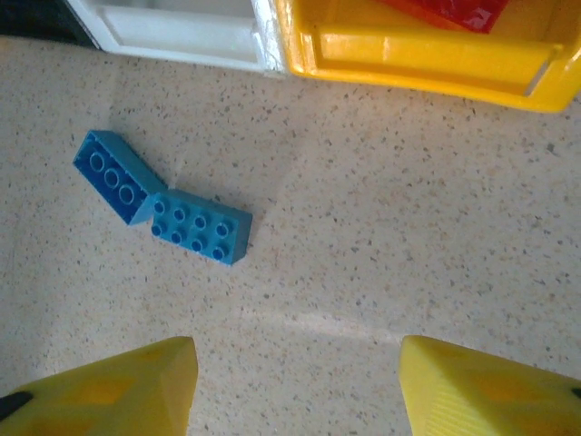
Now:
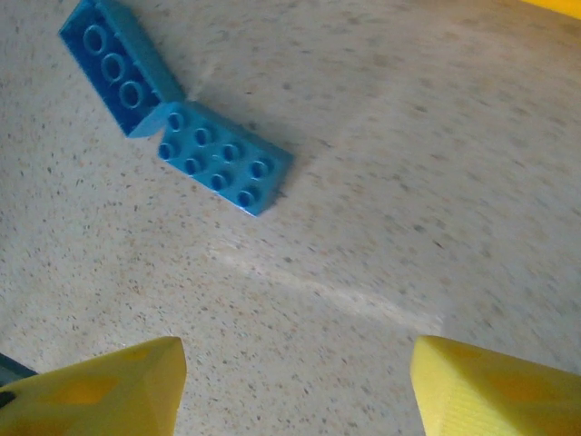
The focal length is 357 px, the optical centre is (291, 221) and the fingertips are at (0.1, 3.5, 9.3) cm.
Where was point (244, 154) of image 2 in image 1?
[210, 221]
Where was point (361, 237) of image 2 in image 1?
[315, 266]
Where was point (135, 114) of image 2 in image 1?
[132, 208]
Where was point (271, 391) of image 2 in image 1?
[280, 416]
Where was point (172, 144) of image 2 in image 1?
[160, 224]
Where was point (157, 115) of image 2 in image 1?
[147, 205]
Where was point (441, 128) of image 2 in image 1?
[348, 171]
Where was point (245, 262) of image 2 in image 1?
[235, 305]
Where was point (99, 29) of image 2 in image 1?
[99, 154]
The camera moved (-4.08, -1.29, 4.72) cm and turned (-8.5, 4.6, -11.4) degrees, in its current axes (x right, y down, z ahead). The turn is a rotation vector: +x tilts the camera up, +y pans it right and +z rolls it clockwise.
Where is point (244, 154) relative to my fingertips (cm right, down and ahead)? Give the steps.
Match in image 1: (210, 221)
Lens distortion: small
Corrected for the turn = (210, 221) rotated by (8.5, -4.6, 11.4) degrees = (185, 148)
Disparity in x = 185 − 244 = -59 px
Pixels from centre = 185 − 291 = -106 px
Depth = (focal length × move right − pixels from centre × move ahead) / disparity = (357 × (-4.08) − (-106) × 4.72) / (-59) = (-1456.56 − (-500.32)) / (-59) = -956.24 / (-59) = 16.2 cm
Right of the camera = (x − centre x) × depth / focal length = (244 − 291) × 16.2 / 357 = -2.1 cm
Down from the camera = (y − centre y) × depth / focal length = (154 − 221) × 16.2 / 357 = -3.0 cm
Offset = (right, down, depth) − fingertips = (-2.1, -3.0, 16.2) − (0.1, 3.5, 9.3) = (-2.2, -6.5, 6.9) cm
If I closed now, would that point be between the fingertips? no
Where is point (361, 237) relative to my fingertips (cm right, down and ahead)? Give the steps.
Match in image 1: (315, 266)
Lens distortion: small
Corrected for the turn = (315, 266) rotated by (8.5, -4.6, 11.4) degrees = (282, 214)
Disparity in x = 282 − 361 = -79 px
Pixels from centre = 282 − 291 = -9 px
Depth = (focal length × move right − pixels from centre × move ahead) / disparity = (357 × (-4.08) − (-9) × 4.72) / (-79) = (-1456.56 − (-42.48)) / (-79) = -1414.08 / (-79) = 17.9 cm
Right of the camera = (x − centre x) × depth / focal length = (361 − 291) × 17.9 / 357 = 3.5 cm
Down from the camera = (y − centre y) × depth / focal length = (237 − 221) × 17.9 / 357 = 0.8 cm
Offset = (right, down, depth) − fingertips = (3.5, 0.8, 17.9) − (0.1, 3.5, 9.3) = (3.4, -2.7, 8.6) cm
If I closed now, would that point be between the fingertips? no
